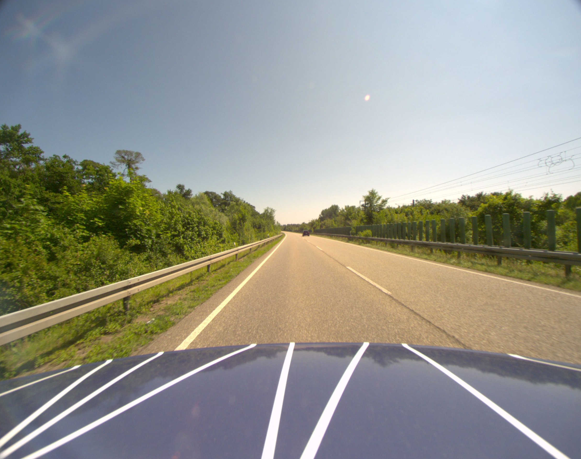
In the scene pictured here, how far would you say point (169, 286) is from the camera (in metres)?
5.30

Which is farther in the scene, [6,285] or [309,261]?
[309,261]

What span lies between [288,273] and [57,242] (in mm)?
7125

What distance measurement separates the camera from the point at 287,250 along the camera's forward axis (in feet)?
60.9

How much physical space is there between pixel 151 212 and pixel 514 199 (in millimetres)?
18199

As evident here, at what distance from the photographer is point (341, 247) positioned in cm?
1966

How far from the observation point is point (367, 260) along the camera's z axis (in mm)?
11723

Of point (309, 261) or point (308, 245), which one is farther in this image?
point (308, 245)

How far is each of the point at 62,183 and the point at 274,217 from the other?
38.7m

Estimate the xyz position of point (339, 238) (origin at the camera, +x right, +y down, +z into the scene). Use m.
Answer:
(7.39, 1.46, 32.79)

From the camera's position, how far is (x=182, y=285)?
755cm

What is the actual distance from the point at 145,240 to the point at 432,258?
1317 cm

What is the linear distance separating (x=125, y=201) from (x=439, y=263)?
13.5 meters

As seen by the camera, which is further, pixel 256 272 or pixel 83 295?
pixel 256 272

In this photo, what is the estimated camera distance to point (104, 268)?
6.45m

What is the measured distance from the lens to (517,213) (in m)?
11.0

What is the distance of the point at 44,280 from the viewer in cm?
540

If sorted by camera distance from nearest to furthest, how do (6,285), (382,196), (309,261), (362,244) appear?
(6,285) → (309,261) → (362,244) → (382,196)

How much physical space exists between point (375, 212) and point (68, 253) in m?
29.5

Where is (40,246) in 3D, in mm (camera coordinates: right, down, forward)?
(-7082, 491, 6287)

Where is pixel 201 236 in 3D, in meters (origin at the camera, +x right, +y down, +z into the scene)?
(-5.80, 0.48, 14.41)

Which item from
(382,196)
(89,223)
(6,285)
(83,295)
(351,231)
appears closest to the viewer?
(6,285)

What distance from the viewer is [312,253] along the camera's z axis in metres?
15.4
